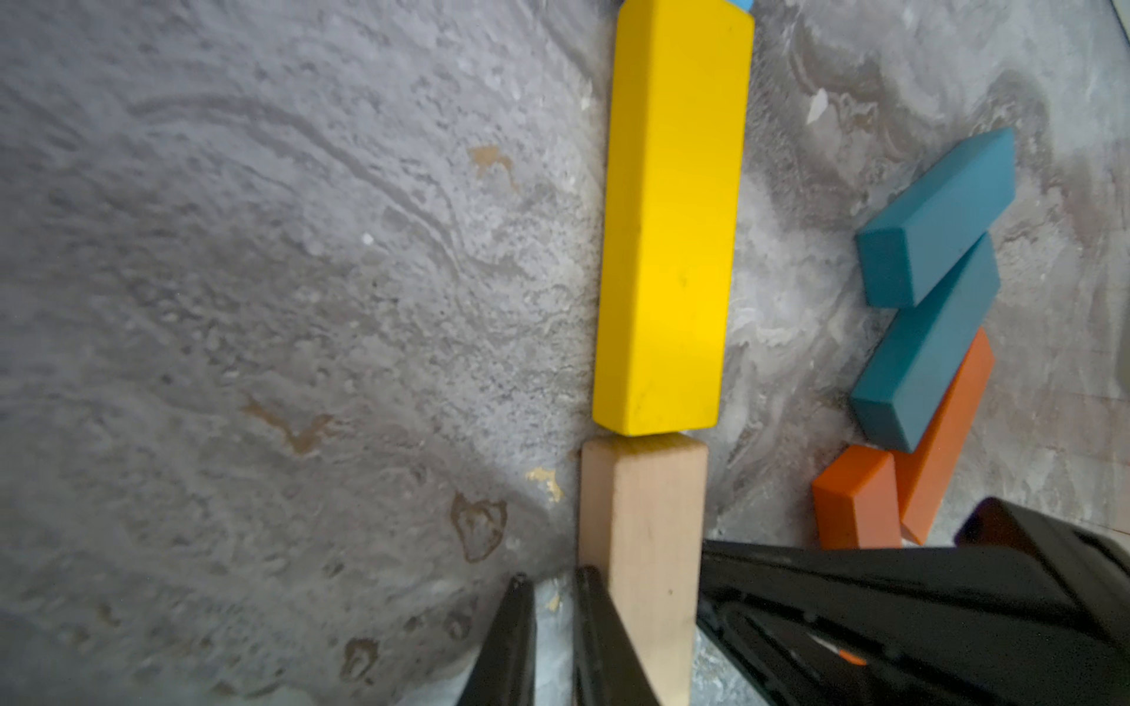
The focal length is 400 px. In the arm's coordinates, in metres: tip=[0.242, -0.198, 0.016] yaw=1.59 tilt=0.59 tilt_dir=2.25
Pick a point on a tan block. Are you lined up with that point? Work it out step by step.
Tan block: at (642, 539)
Spot straight below the gripper: (549, 576)
Offset right in the picture ≈ 0.015 m
Offset up in the picture ≈ 0.014 m
Picture right, in the arm's axes = (cos(yaw), sin(yaw)) = (cos(1.59), sin(1.59)) = (-0.019, 1.000)
Picture up, in the arm's axes = (-sin(yaw), cos(yaw)) = (-1.000, -0.019)
Move = offset right · picture right + offset up · picture up = 0.015 · (-0.019, 1.000) + 0.014 · (-1.000, -0.019) = (-0.014, 0.015) m
Target = tip + move = (0.242, -0.198) + (-0.014, 0.015) = (0.228, -0.183) m
Length of the move = √((-0.014)² + 0.015²) = 0.021 m
Lined up (within 0.02 m)? 0.021 ≥ 0.02, so no
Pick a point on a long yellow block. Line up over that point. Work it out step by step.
Long yellow block: at (672, 215)
Spot straight below the gripper: (549, 576)
Offset right in the picture ≈ 0.022 m
Offset up in the picture ≈ 0.081 m
Picture right, in the arm's axes = (cos(yaw), sin(yaw)) = (cos(1.59), sin(1.59)) = (-0.019, 1.000)
Picture up, in the arm's axes = (-sin(yaw), cos(yaw)) = (-1.000, -0.019)
Move = offset right · picture right + offset up · picture up = 0.022 · (-0.019, 1.000) + 0.081 · (-1.000, -0.019) = (-0.081, 0.020) m
Target = tip + move = (0.242, -0.198) + (-0.081, 0.020) = (0.161, -0.178) m
Length of the move = √((-0.081)² + 0.020²) = 0.083 m
Already lined up (within 0.02 m)? 0.083 ≥ 0.02, so no
